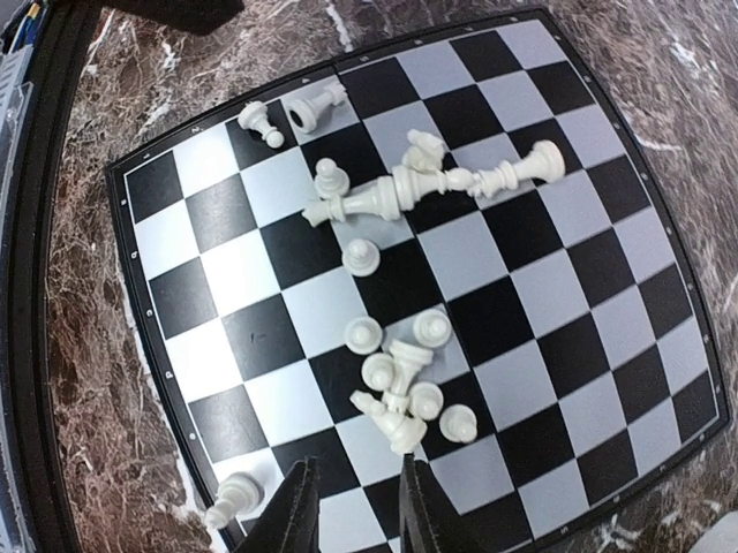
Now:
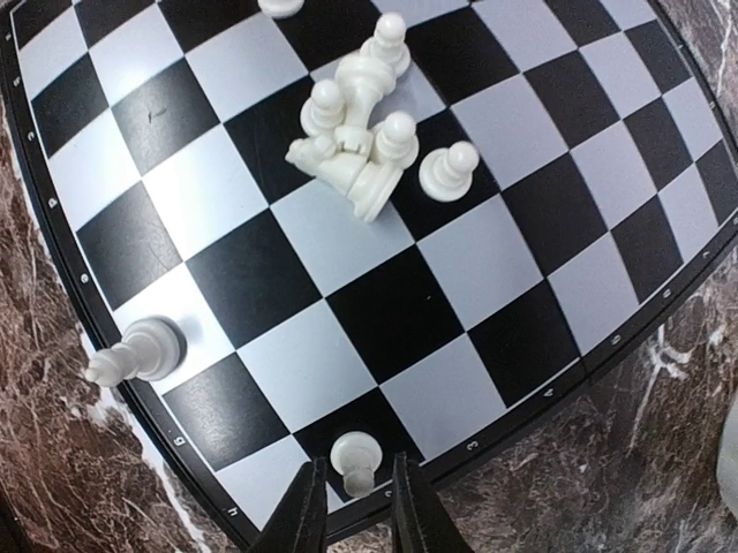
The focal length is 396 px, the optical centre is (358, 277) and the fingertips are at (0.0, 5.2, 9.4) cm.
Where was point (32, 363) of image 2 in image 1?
[130, 465]
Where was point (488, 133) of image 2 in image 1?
[497, 389]
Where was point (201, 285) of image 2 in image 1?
[280, 463]
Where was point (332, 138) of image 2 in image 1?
[381, 401]
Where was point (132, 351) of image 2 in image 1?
[231, 504]
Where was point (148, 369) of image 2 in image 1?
[238, 511]
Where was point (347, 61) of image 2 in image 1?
[398, 346]
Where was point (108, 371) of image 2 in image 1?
[220, 521]
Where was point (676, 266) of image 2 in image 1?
[630, 479]
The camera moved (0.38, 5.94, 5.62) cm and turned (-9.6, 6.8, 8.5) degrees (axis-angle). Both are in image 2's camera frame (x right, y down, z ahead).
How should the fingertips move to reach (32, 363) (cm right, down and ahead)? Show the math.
Match in image 1: (130, 465)
Lens distortion: too large to triangulate
Depth by eye ≈ 12.7 cm
Right of the camera ≈ -13.9 cm
Down from the camera ≈ 3.7 cm
Offset = (right, down, depth) - fingertips = (-13.9, 3.7, 12.7) - (0.0, 5.2, 9.4) = (-13.9, -1.5, 3.3) cm
Between the fingers? no
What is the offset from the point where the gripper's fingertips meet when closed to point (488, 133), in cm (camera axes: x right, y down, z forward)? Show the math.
Match in image 1: (497, 389)
Lens distortion: too large to triangulate
Depth by eye ≈ 11.6 cm
Right of the camera ≈ 4.2 cm
Down from the camera ≈ -4.6 cm
Offset = (right, down, depth) - fingertips = (4.2, -4.6, 11.6) - (0.0, 5.2, 9.4) = (4.2, -9.8, 2.2) cm
Between the fingers? no
